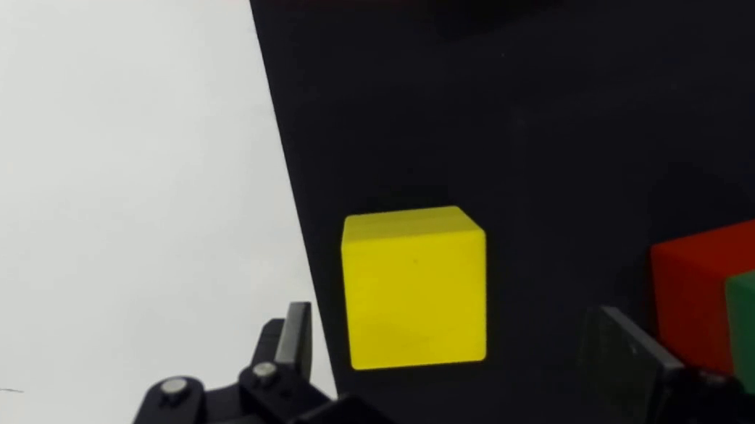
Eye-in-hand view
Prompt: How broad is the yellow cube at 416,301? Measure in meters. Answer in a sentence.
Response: The span of the yellow cube at 416,301 from edge to edge is 0.051 m.

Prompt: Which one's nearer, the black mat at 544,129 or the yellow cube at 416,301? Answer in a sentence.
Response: Comparing the black mat at 544,129 with the yellow cube at 416,301, the nearer to the camera is the yellow cube.

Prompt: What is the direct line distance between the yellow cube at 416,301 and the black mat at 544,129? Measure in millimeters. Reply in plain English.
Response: Straight-line distance, the yellow cube at 416,301 to the black mat at 544,129: 97 mm.

